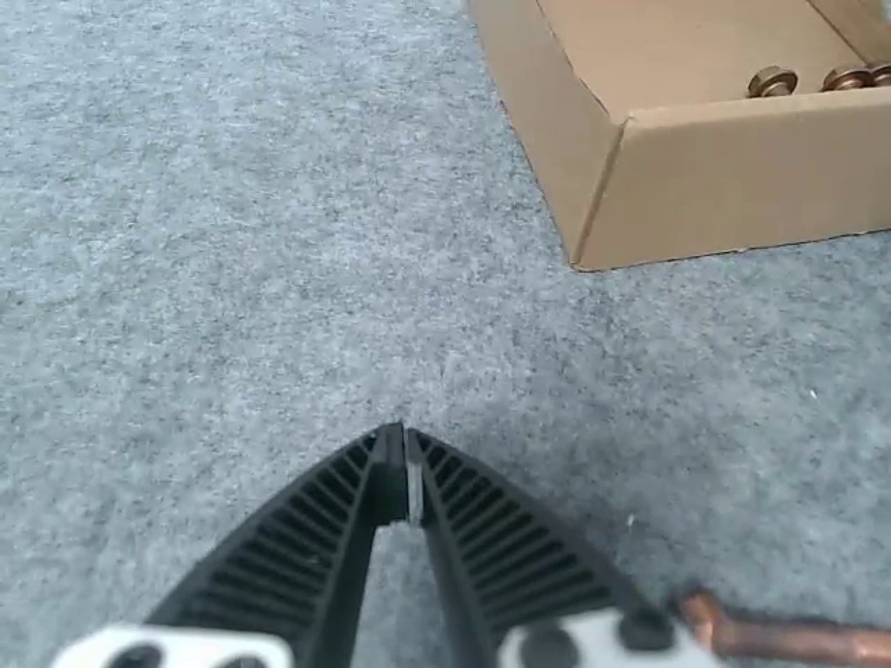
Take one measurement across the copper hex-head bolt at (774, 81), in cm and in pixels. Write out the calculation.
Actual size: about 2.0 cm
Edge pixels: (751, 81), (797, 81)
Size in the image = 797 - 751 = 46 px
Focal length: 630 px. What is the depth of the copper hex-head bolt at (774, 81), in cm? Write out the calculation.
Depth = focal length * actual size / size in the image = 630 * 2.0 / 46 = 27.4 cm
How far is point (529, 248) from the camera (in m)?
0.24
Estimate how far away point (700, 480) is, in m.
0.19
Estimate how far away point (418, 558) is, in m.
0.17
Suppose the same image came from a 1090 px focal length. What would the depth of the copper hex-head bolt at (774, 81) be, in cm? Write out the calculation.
Depth = focal length * actual size / size in the image = 1090 * 2.0 / 46 = 47.4 cm
